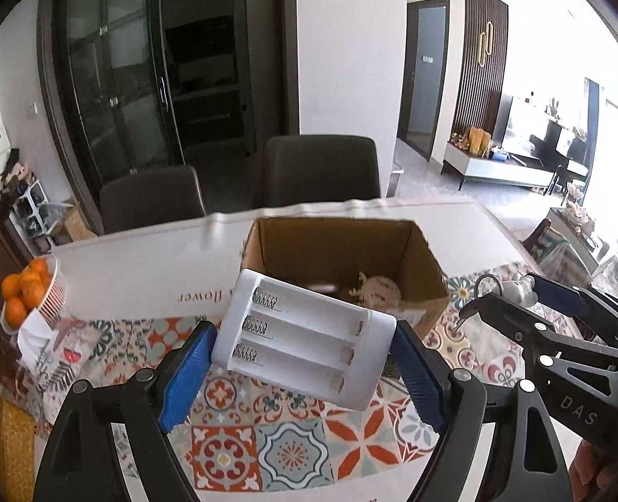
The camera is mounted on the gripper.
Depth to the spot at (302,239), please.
about 377 millimetres
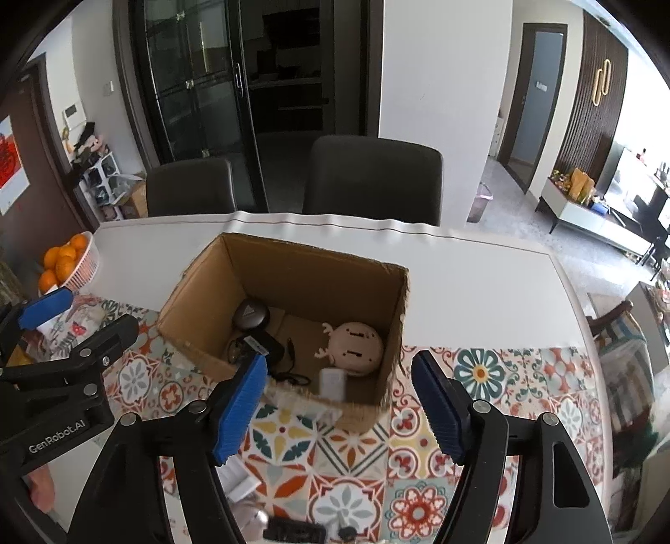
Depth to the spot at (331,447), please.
about 282 millimetres
